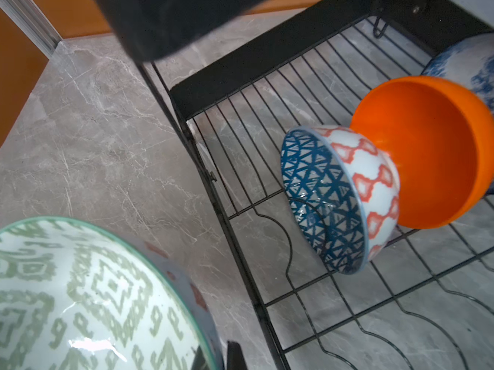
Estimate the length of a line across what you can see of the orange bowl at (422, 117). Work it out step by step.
Actual size ≈ 9.7 cm
Edges: (400, 78), (466, 210)
Size in pixels = √((466 − 400)² + (210 − 78)²) = 148 px
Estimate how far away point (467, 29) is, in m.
0.233
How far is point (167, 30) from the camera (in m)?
0.050
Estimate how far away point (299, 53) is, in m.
0.322
